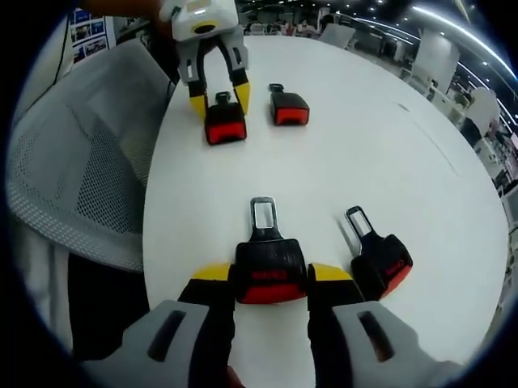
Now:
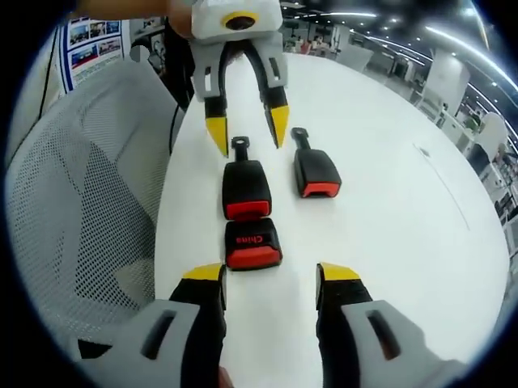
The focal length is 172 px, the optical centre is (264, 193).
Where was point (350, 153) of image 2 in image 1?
[324, 101]
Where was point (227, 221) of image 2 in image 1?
[209, 147]
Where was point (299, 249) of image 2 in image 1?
[273, 162]
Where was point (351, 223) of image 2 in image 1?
[325, 146]
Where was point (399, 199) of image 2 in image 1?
[376, 136]
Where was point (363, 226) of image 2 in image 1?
[337, 149]
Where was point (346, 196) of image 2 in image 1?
[319, 127]
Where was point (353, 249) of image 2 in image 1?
[328, 165]
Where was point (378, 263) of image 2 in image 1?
[358, 180]
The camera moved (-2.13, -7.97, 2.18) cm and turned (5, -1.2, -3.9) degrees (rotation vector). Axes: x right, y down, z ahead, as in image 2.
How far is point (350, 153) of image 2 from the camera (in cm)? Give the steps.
Match in image 1: (324, 101)
Lens distortion: too large to triangulate
Estimated depth ≈ 30.1 cm
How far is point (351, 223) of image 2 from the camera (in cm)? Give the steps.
Match in image 1: (325, 146)
Lens distortion: too large to triangulate
Estimated depth ≈ 20.3 cm
